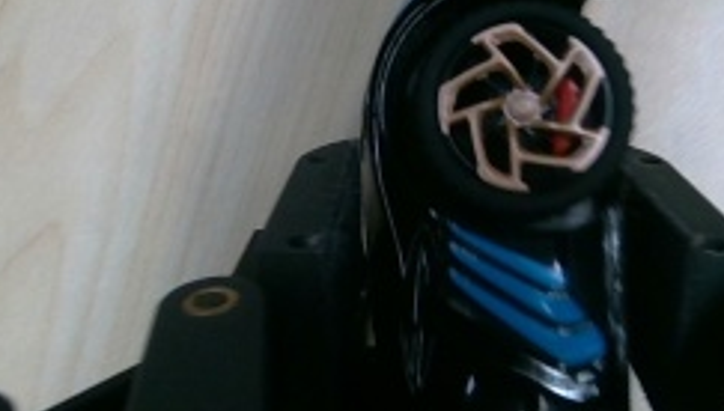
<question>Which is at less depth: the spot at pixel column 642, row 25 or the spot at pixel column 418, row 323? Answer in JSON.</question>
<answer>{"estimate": "spot at pixel column 418, row 323"}</answer>
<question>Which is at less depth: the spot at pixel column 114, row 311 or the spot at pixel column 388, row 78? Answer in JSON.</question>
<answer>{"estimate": "spot at pixel column 388, row 78"}</answer>
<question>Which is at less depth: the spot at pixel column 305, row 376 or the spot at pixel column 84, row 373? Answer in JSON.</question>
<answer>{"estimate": "spot at pixel column 305, row 376"}</answer>
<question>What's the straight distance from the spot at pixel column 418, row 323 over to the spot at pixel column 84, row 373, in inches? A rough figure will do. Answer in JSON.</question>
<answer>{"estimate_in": 3}</answer>
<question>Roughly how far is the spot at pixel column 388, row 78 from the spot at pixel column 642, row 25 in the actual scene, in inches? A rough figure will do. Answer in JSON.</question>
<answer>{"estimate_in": 3}</answer>
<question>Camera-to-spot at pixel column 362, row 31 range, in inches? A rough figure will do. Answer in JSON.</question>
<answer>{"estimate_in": 5}</answer>
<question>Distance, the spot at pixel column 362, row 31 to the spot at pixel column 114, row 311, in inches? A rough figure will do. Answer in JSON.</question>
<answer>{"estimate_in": 3}</answer>
